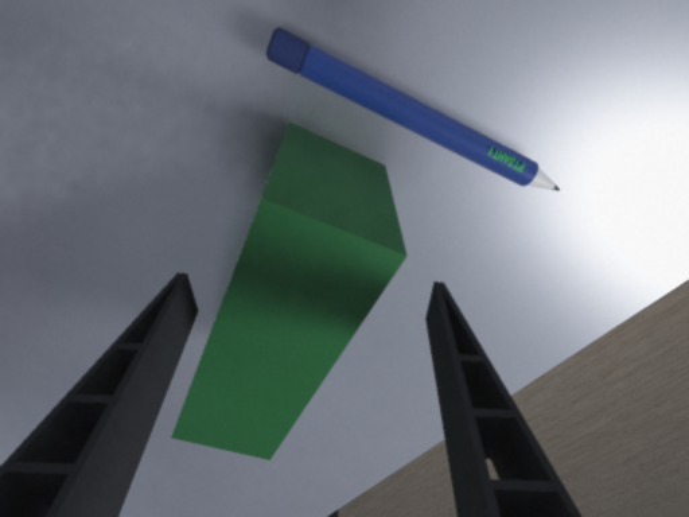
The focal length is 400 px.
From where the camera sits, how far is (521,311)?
0.188 meters

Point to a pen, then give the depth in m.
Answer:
(403,109), 0.125 m

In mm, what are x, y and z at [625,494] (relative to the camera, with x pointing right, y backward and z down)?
(1507, -2124, 1268)

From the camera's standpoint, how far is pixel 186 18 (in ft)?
0.390

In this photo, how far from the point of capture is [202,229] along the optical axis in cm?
16.1

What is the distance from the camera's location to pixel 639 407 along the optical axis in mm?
1675

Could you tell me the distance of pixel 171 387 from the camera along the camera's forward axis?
0.219 meters

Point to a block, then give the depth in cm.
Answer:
(294,295), 10.5 cm

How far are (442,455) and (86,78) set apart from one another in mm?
2093

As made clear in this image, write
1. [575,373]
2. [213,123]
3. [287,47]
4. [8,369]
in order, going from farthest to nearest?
[575,373], [8,369], [213,123], [287,47]

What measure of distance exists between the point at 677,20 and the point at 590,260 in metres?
0.089

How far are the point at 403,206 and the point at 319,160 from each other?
0.155ft

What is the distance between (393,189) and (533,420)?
6.283 feet

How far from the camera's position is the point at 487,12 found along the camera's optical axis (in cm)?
11.9

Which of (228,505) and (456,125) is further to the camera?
(228,505)

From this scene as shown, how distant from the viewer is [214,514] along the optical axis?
309 millimetres

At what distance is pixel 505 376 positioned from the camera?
215 mm

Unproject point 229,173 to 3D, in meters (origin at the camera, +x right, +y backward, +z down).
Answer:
(-0.043, -0.147, -0.032)
